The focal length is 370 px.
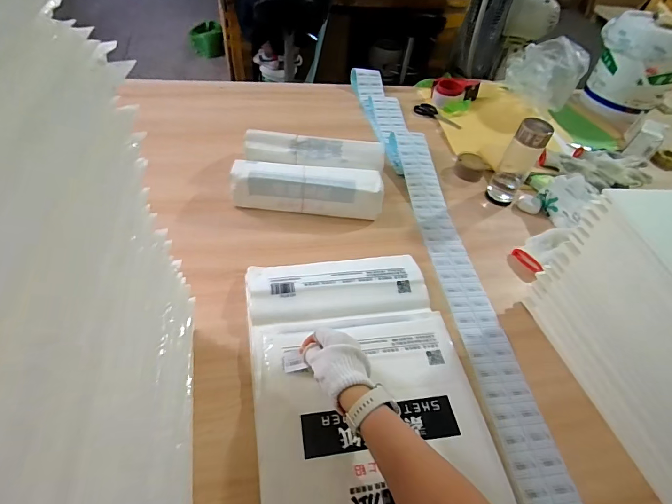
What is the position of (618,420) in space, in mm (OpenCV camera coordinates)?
(402, 240, 530)

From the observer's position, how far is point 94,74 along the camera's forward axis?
22.4 centimetres

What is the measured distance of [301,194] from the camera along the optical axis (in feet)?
2.394

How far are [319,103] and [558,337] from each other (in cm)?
82.6

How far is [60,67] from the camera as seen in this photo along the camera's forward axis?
0.659 feet

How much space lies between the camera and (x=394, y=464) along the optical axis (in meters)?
0.378

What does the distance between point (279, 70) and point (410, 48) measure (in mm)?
906

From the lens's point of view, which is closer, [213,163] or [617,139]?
[213,163]

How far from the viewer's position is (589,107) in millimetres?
1153

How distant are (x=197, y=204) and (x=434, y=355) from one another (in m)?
0.528

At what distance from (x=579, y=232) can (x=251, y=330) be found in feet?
1.711

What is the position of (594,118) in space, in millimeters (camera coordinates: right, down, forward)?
(789, -408, 1135)

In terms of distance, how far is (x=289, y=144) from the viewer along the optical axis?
789mm

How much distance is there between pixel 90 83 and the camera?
22.1 cm

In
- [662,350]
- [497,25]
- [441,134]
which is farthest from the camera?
[497,25]

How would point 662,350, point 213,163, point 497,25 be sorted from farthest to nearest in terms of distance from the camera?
1. point 497,25
2. point 213,163
3. point 662,350

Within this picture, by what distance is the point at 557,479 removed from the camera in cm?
49.2

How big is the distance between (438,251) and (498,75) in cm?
93.2

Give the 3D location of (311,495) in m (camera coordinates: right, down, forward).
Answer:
(-0.028, 0.280, 0.429)

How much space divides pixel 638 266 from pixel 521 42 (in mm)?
1042

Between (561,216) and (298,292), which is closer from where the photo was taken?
(298,292)

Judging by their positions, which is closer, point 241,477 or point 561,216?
point 241,477

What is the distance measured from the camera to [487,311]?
0.652m
